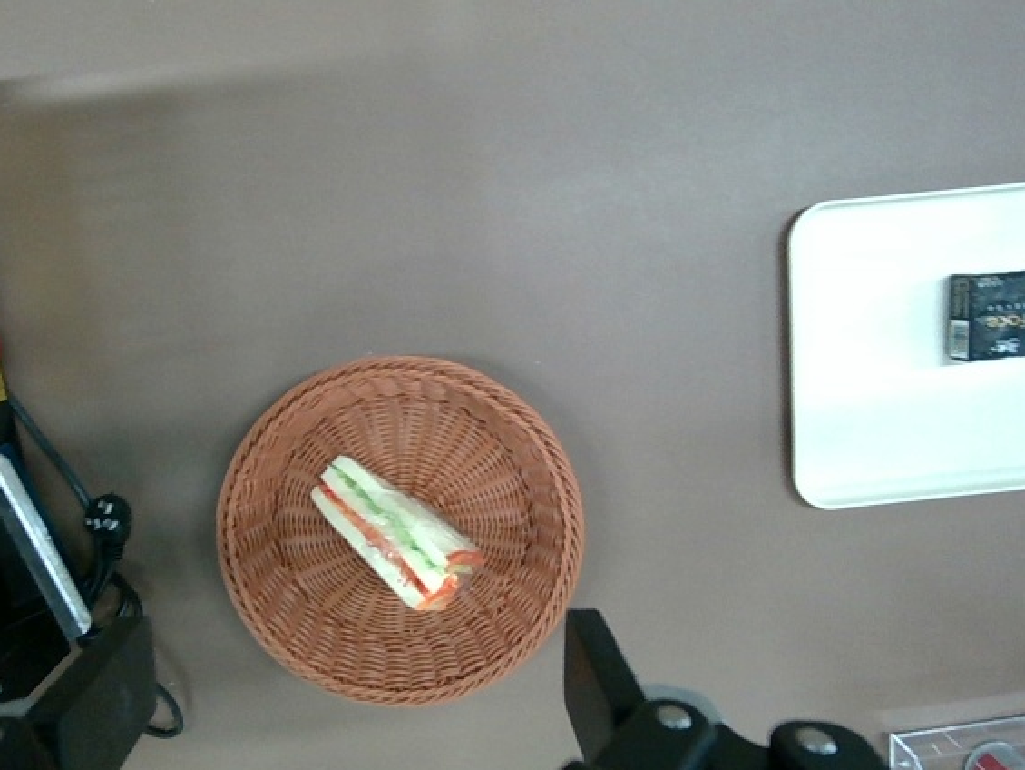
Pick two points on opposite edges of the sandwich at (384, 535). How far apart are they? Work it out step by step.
Physical size: about 6.0 cm
Opposite edges: (365, 559), (415, 499)
Size in the image = sqrt((415 - 365)^2 + (559 - 499)^2) = 78 px
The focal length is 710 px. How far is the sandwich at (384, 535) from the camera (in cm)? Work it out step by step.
Depth = focal length * physical size / size in the image = 710 * 6.0 / 78 = 54.6 cm
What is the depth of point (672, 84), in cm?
57.1
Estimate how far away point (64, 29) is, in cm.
55.0
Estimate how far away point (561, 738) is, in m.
0.66
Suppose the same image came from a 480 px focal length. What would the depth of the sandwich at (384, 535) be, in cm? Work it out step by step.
Depth = focal length * physical size / size in the image = 480 * 6.0 / 78 = 36.9 cm
